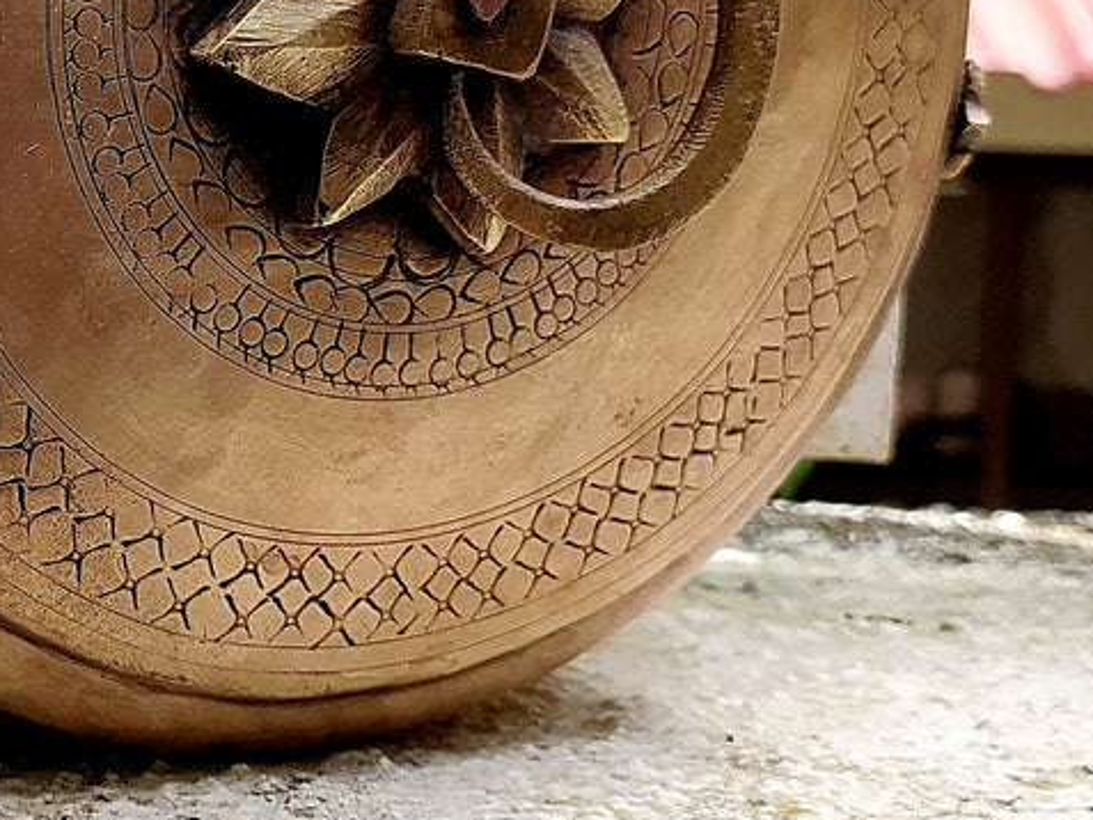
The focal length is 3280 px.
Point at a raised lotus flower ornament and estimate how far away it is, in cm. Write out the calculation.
Pixel: (491, 5)
Edges: (239, 1), (773, 49)
Size in the image = √((773 - 239)² + (49 - 1)²) = 536 px
True size ≈ 9.0 cm
Depth = focal length × true size / size in the image = 3280 × 9.0 / 536 = 55.1 cm
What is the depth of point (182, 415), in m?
0.549
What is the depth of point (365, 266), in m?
0.563
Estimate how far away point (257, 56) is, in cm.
54.1
